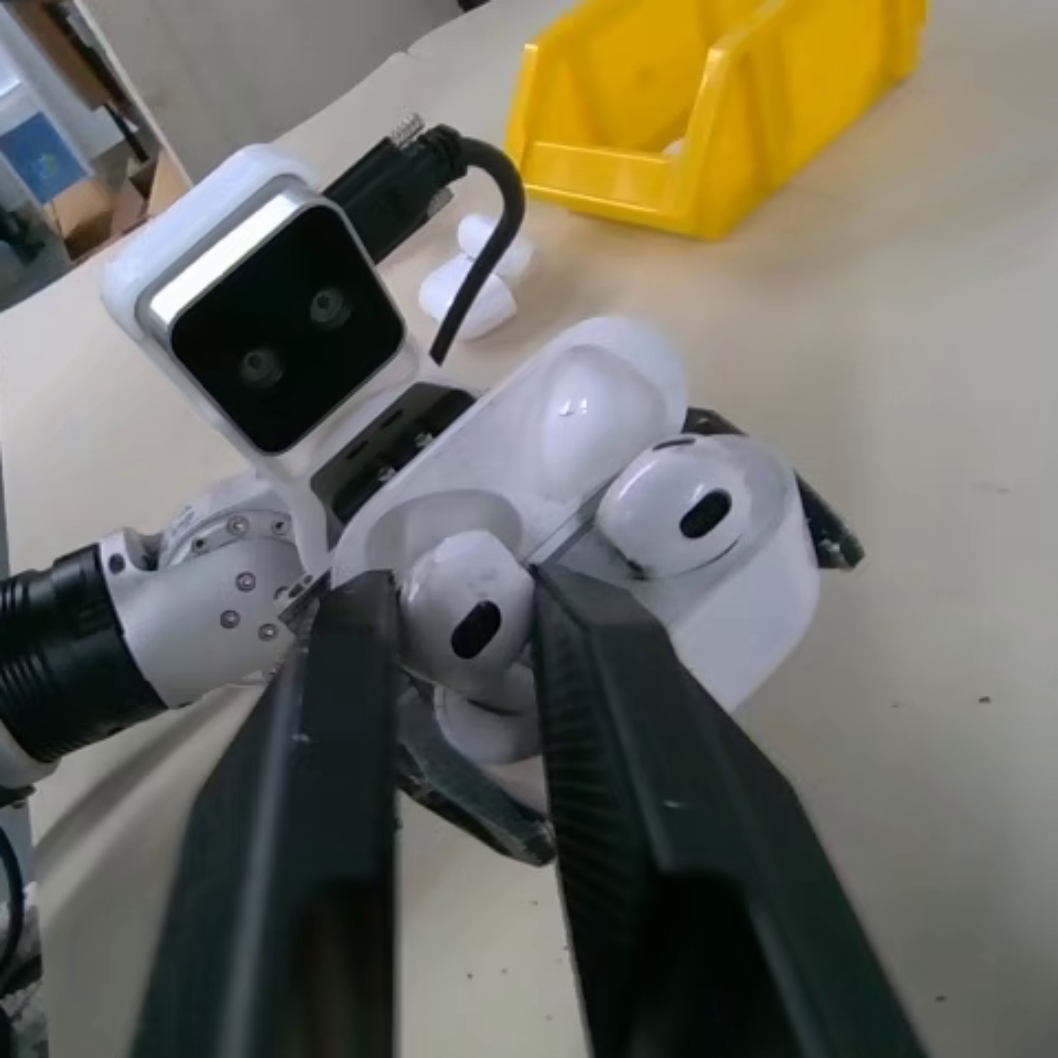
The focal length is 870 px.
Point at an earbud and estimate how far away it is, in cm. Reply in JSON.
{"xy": [675, 512], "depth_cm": 10.6}
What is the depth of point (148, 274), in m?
0.163
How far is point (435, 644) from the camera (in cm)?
10.6
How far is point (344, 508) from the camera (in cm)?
17.7
